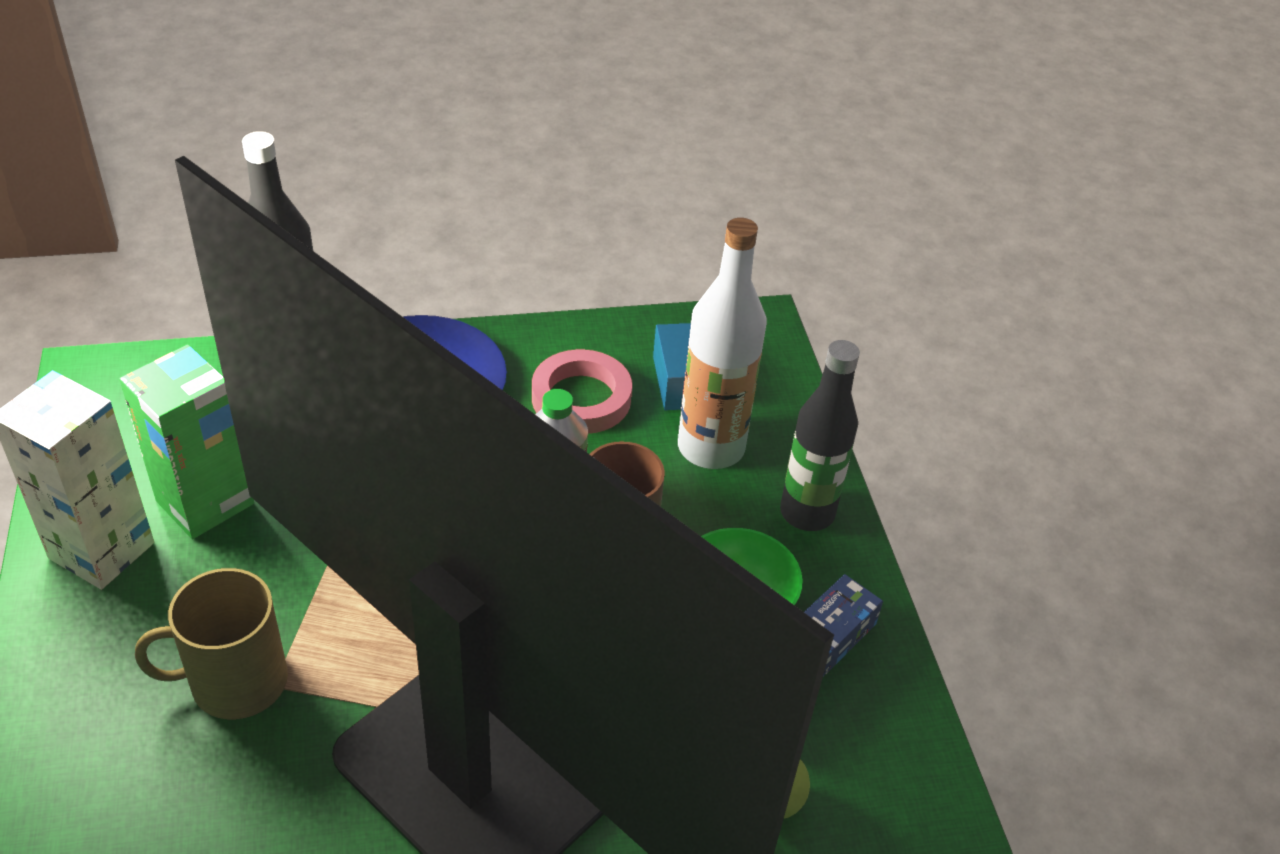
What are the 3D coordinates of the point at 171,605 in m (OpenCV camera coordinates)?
(-0.408, 0.155, 1.168)

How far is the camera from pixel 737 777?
0.847m

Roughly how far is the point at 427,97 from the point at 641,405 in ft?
7.132

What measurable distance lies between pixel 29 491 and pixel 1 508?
1326 mm

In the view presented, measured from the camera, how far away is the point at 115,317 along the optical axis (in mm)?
2811

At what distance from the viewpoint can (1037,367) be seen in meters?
2.873

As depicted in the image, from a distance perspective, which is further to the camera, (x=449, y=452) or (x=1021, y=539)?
(x=1021, y=539)

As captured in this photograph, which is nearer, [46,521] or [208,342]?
[46,521]

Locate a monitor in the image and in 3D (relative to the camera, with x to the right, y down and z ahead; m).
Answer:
[501,580], at (-0.097, 0.108, 0.943)

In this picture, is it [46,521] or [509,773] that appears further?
[46,521]

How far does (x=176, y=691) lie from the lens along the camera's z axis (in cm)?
123.6

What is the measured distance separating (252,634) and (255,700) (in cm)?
9.0

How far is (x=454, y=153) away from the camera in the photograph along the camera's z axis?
3300 mm

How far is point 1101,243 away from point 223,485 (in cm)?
244.5

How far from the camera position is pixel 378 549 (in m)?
1.075

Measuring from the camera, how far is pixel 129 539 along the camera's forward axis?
1317 millimetres

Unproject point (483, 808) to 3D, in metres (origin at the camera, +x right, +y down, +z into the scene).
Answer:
(-0.135, 0.330, 1.159)

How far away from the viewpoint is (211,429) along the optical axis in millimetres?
1293
